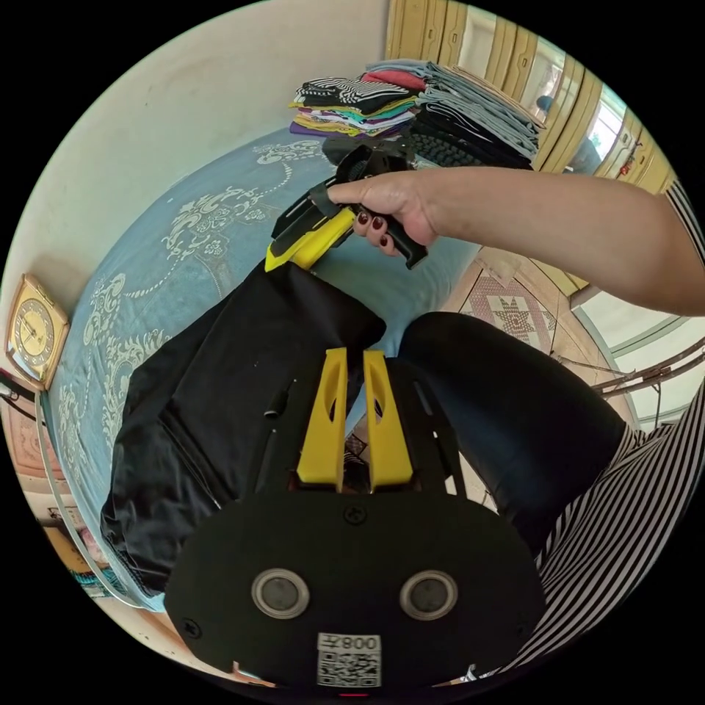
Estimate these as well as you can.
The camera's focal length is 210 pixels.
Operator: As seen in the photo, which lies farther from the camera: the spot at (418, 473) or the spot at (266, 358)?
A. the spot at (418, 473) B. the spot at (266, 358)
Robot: B
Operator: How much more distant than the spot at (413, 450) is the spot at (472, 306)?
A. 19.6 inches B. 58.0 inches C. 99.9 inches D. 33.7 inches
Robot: D
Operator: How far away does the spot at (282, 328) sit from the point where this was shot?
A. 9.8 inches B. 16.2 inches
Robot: A
